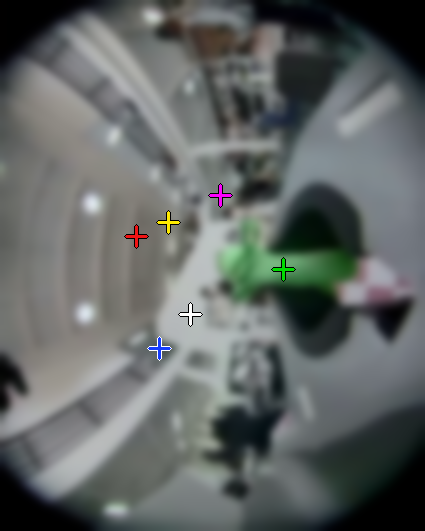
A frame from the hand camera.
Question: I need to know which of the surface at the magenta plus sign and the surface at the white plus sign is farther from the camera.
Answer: surface at the magenta plus sign

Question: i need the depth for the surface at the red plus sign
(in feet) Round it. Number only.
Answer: 16

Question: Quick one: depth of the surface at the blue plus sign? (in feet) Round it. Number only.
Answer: 12

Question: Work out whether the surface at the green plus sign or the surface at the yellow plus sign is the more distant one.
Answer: surface at the yellow plus sign

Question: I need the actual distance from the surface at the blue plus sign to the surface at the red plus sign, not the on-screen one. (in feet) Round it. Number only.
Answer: 15

